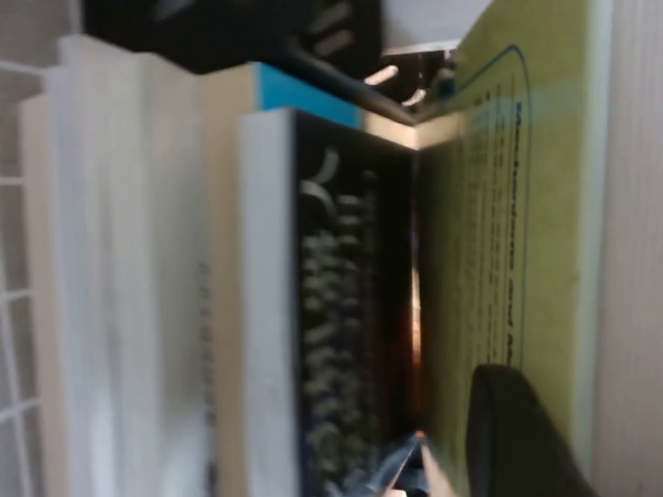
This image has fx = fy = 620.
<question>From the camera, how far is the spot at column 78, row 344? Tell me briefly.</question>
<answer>201 millimeters, roughly.</answer>
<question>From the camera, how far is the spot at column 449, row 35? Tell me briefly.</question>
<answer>302 millimeters, roughly.</answer>
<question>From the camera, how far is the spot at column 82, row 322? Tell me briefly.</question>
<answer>200 millimeters, roughly.</answer>
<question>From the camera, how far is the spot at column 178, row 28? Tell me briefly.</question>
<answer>248 millimeters, roughly.</answer>
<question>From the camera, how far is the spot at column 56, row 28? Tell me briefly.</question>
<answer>255 millimeters, roughly.</answer>
